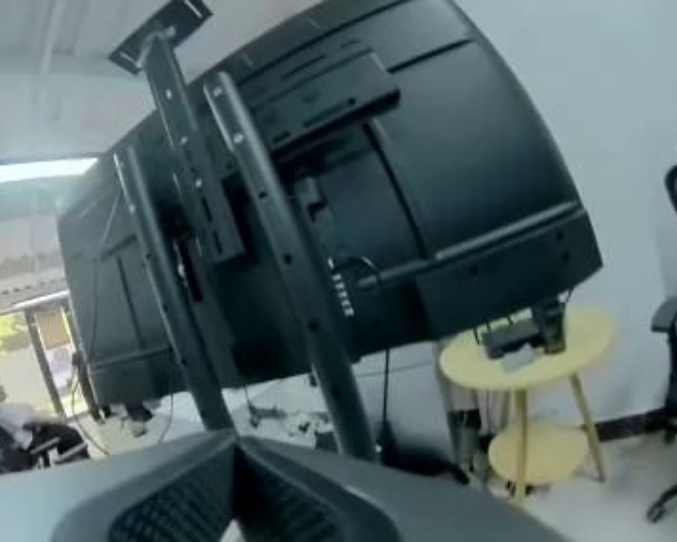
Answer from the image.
I want to know how far the spot at (x=67, y=322) is from the camera. Report lengths in inches. 145.3 inches
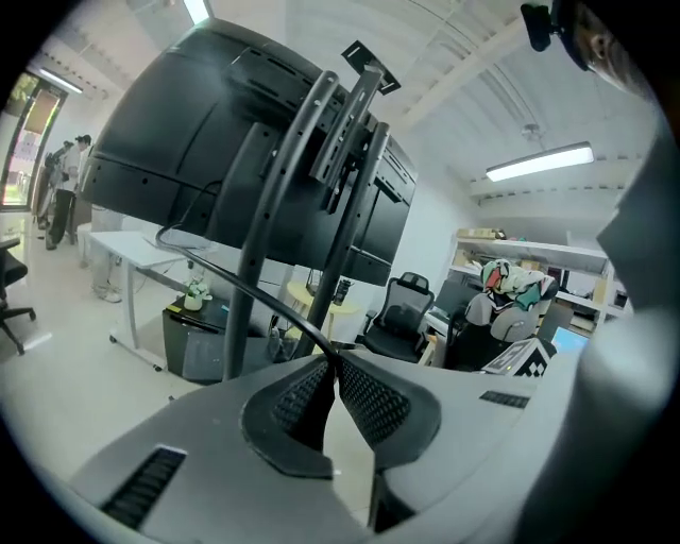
I want to know how far the spot at (x=389, y=354) is from the camera. Report lengths in inches. 49.3 inches
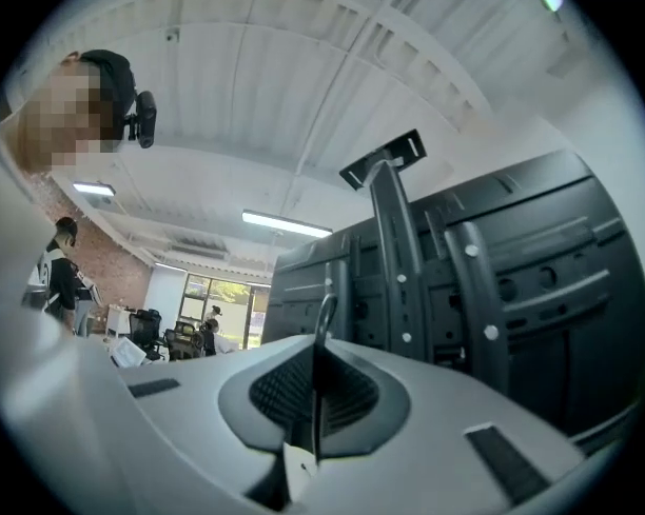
I want to know how far the spot at (x=317, y=105) is from the camera. Report lengths in inches. 41.5 inches
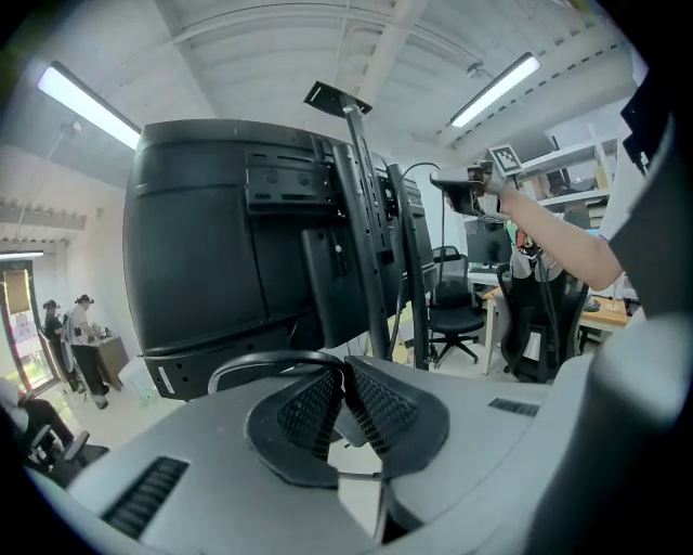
I want to know how far the spot at (x=340, y=152) is from the camera. Report lengths in inches. 13.7 inches
